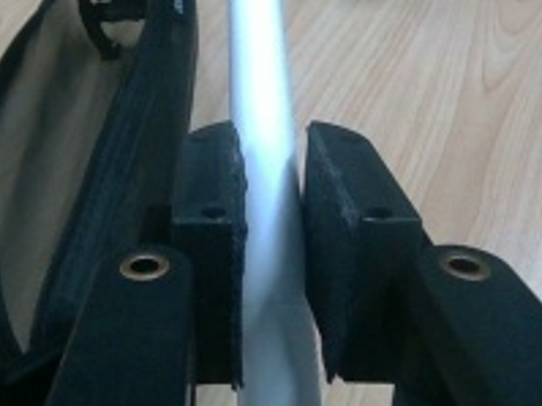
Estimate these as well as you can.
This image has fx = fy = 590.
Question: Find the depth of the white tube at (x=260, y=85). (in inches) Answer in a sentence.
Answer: That's 4.7 inches.

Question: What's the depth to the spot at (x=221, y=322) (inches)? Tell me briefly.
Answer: 3.2 inches or so.

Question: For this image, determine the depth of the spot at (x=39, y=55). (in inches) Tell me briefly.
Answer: About 10.2 inches.

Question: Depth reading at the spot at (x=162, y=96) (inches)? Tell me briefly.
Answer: Looks like 8.5 inches.

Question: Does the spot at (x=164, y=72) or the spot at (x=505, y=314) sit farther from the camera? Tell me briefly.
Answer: the spot at (x=164, y=72)

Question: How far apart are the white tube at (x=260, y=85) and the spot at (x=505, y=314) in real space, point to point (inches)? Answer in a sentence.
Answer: It comes to 2.7 inches.

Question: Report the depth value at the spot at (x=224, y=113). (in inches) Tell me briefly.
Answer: Close to 11.8 inches.

